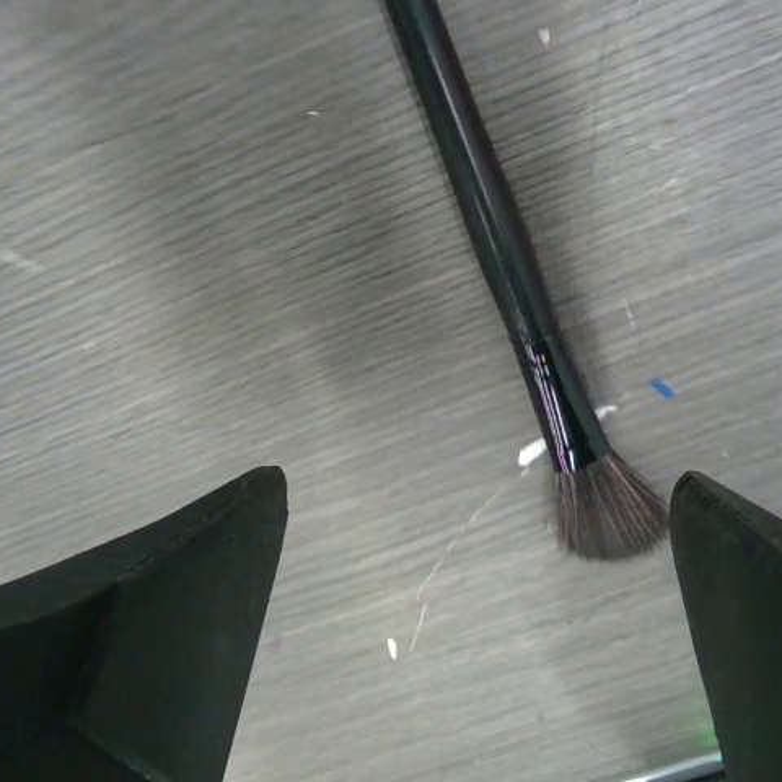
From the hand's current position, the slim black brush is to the right.
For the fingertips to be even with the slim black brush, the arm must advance 17 mm.
